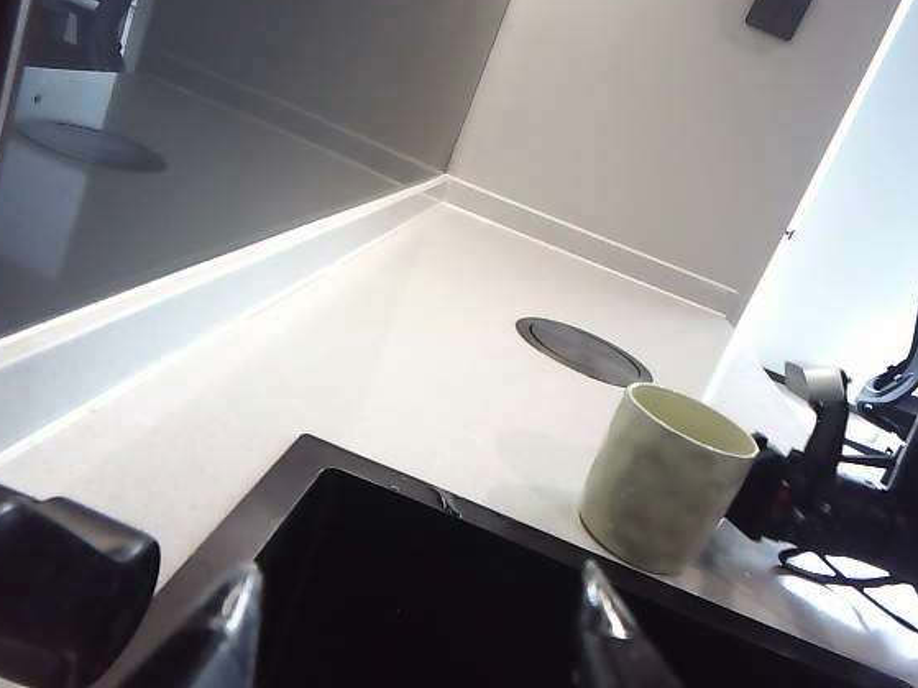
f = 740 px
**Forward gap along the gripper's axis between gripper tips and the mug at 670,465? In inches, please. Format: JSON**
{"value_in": 10.9}

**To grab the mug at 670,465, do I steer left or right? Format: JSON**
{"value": "right"}

